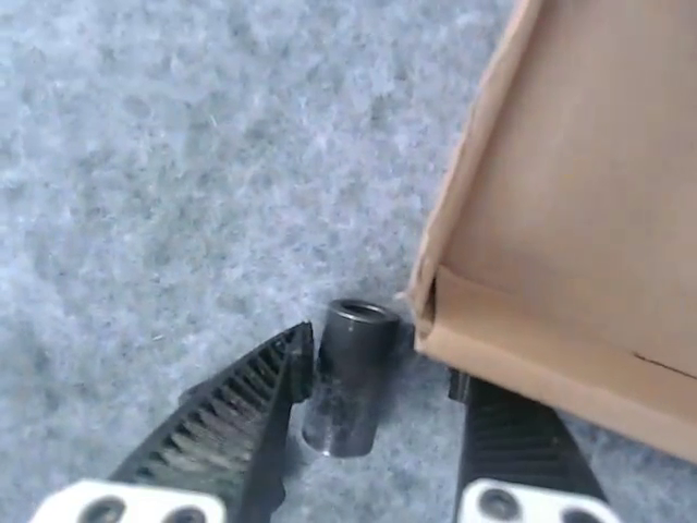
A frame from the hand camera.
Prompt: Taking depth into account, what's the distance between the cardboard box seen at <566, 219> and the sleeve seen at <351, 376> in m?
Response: Approximately 0.065 meters.

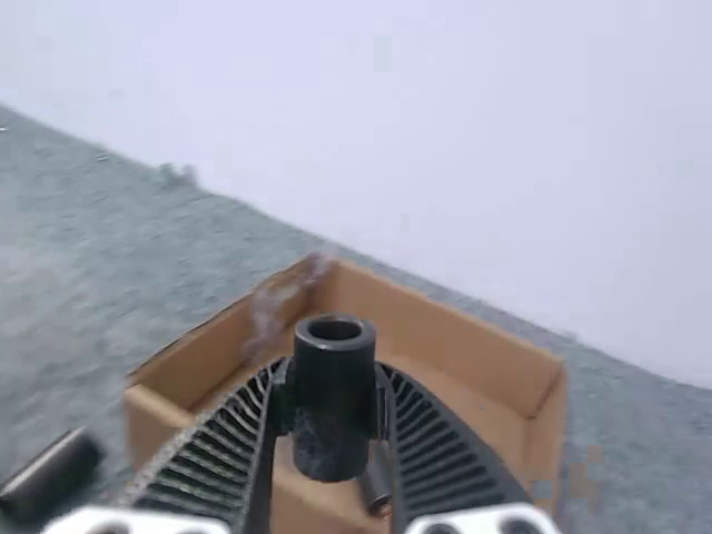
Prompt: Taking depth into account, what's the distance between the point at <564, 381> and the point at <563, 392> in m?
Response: Approximately 0.009 meters.

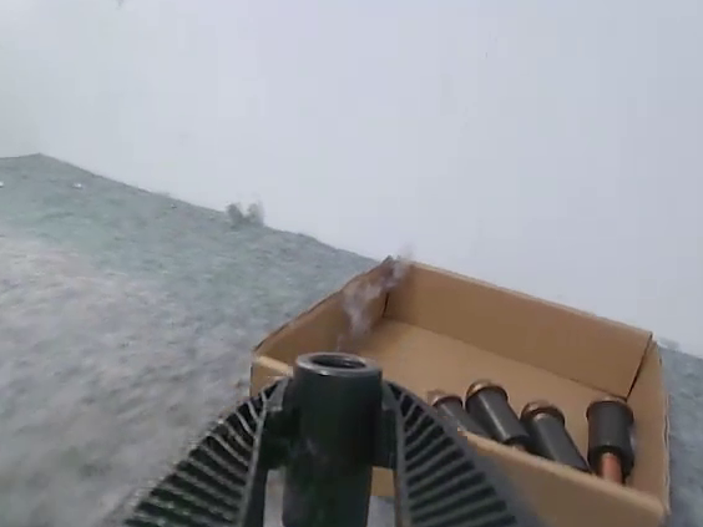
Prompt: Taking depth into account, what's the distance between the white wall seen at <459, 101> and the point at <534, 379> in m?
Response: Approximately 0.208 meters.

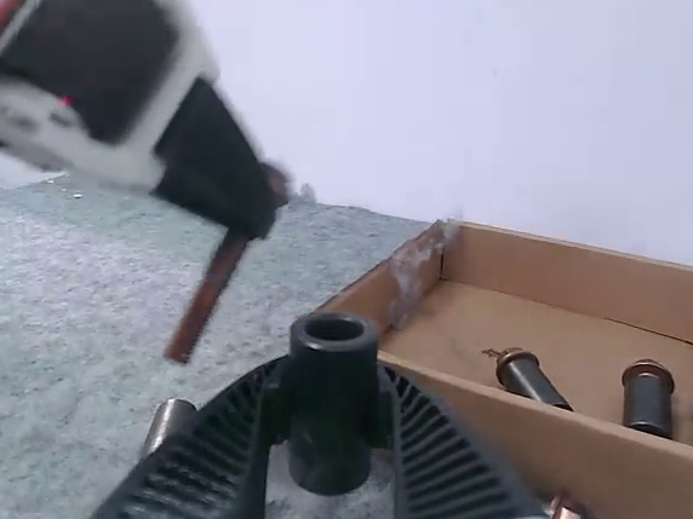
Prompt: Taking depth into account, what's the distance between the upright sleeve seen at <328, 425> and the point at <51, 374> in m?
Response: Approximately 0.256 meters.

